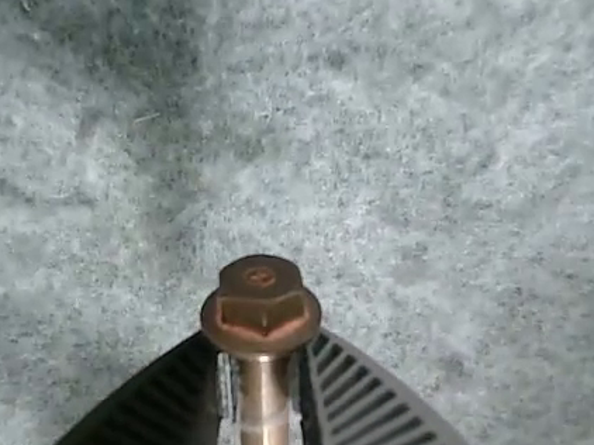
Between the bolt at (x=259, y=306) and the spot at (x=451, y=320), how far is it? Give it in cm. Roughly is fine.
9 cm
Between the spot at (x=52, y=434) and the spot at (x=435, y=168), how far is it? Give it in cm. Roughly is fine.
15 cm
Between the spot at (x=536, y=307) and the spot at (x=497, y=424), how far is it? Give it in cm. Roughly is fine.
4 cm
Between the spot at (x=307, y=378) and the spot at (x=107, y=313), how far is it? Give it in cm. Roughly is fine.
10 cm
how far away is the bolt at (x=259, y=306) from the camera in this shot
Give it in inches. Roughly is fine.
4 in
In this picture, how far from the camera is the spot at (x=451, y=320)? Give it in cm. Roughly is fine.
19 cm
